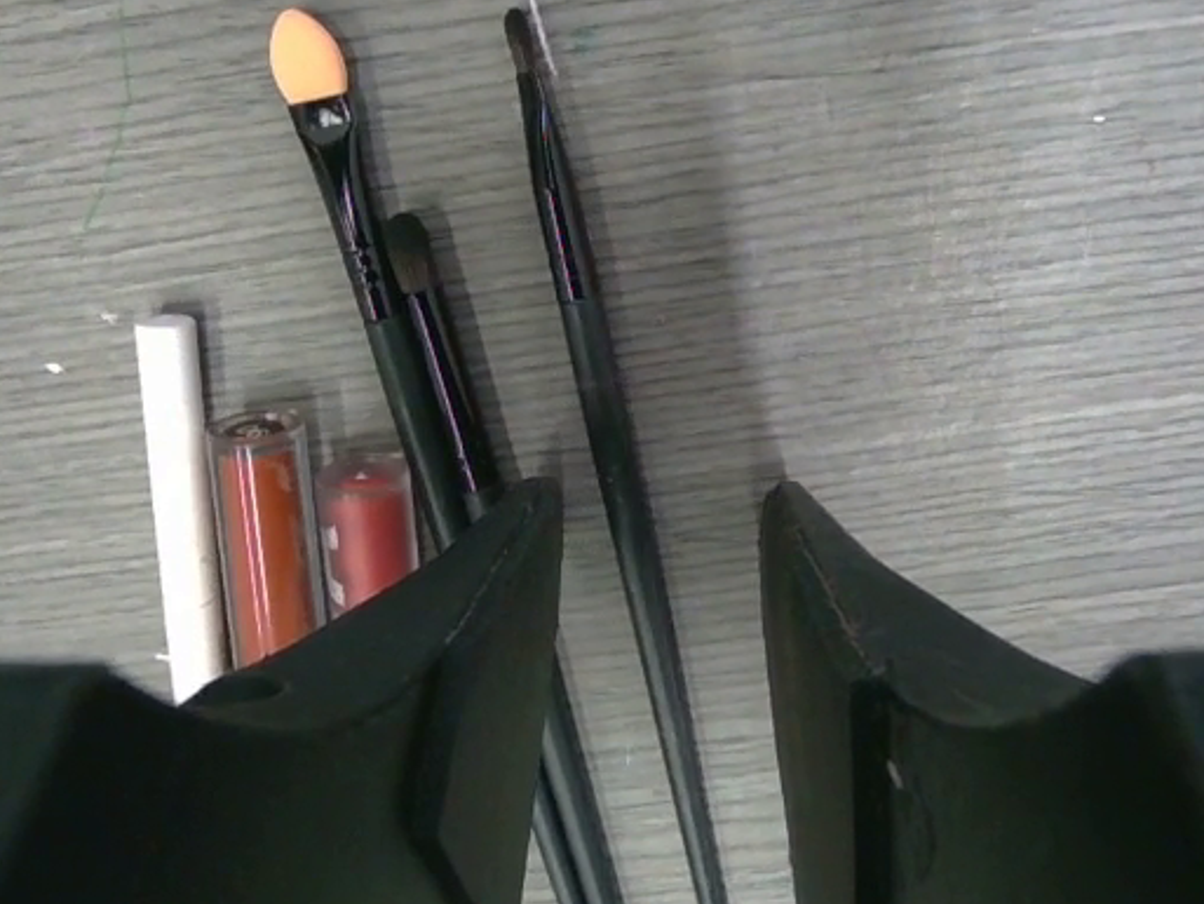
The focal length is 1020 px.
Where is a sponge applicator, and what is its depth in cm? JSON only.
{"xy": [315, 57], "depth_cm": 13.0}
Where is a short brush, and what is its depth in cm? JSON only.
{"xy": [440, 367], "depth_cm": 14.0}
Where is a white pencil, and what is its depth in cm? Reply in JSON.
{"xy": [174, 484], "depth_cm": 14.8}
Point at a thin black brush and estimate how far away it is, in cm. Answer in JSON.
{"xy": [597, 367], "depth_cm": 14.2}
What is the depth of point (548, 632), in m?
0.133
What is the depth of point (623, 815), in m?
0.169
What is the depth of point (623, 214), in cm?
13.8
